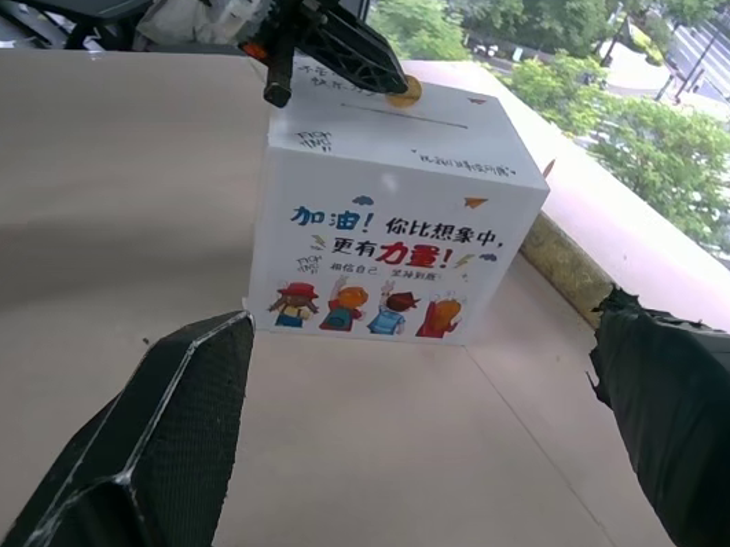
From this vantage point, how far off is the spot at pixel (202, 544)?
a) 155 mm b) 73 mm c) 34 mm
b) 73 mm
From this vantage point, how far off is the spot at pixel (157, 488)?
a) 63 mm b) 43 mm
a) 63 mm
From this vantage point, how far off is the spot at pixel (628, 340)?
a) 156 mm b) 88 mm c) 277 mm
b) 88 mm
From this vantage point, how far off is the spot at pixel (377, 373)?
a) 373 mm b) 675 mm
a) 373 mm
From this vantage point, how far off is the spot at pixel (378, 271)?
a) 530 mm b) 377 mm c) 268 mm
b) 377 mm
